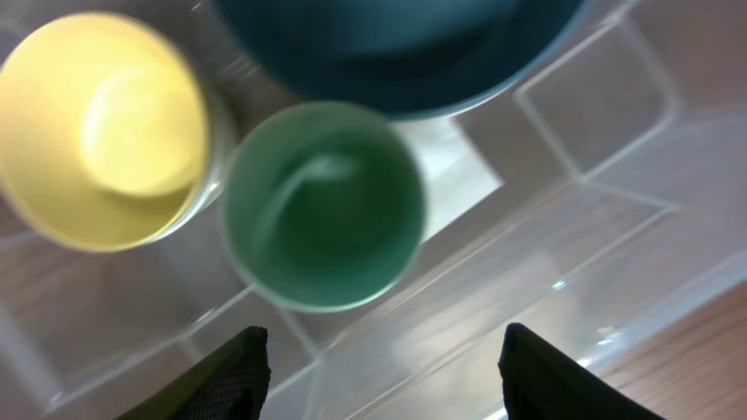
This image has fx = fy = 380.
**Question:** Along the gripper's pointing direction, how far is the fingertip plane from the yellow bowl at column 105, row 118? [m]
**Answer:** roughly 0.168 m

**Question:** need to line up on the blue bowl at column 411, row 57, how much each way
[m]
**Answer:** right 0.020 m; up 0.056 m

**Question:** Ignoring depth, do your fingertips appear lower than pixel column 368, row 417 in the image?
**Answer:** no

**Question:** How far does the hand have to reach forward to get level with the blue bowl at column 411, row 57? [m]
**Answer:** roughly 0.150 m

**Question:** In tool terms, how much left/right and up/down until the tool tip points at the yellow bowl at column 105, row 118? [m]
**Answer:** left 0.171 m; up 0.020 m

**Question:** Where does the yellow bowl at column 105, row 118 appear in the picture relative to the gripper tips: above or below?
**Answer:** above

